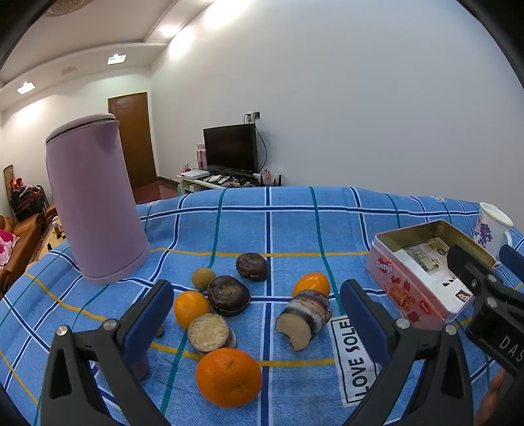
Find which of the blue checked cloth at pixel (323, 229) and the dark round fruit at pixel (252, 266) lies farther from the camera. I'd go with the blue checked cloth.
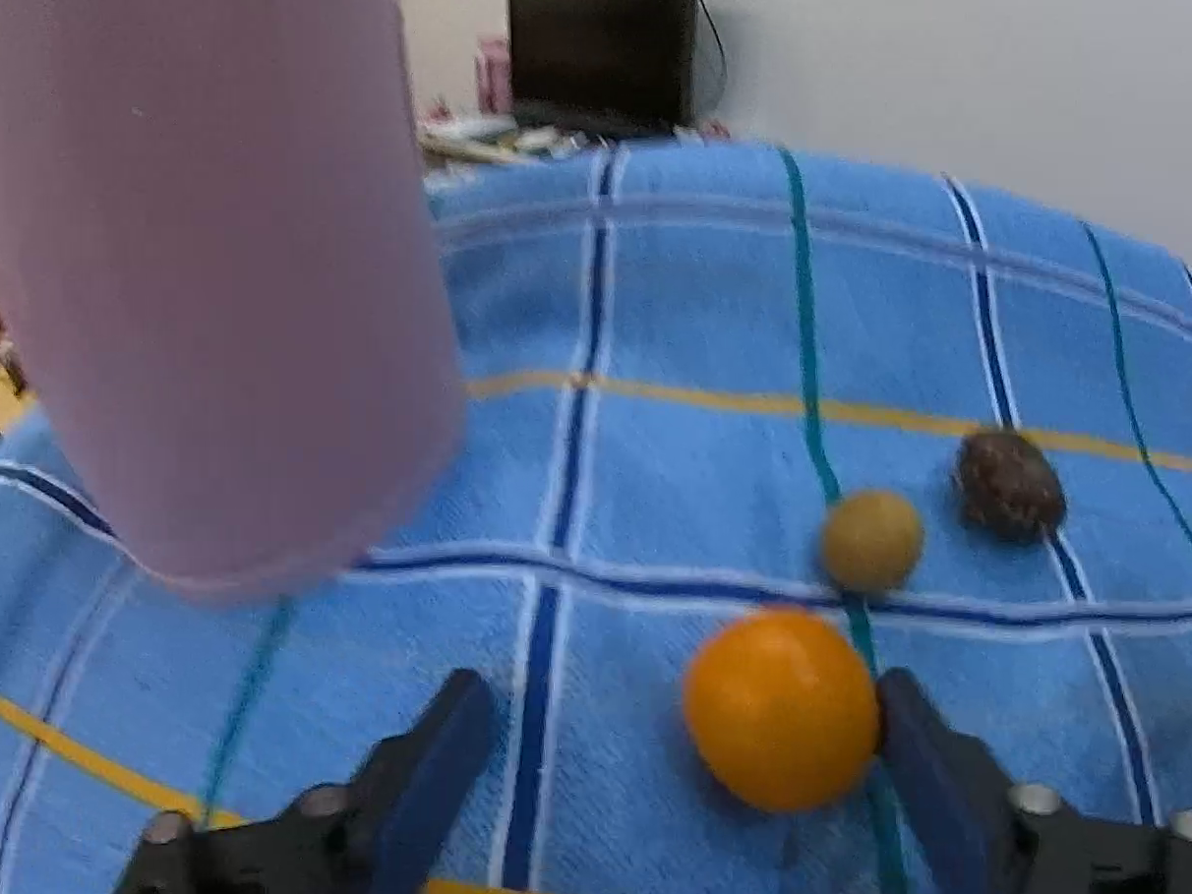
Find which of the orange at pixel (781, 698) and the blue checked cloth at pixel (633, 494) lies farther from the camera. I'd go with the blue checked cloth.
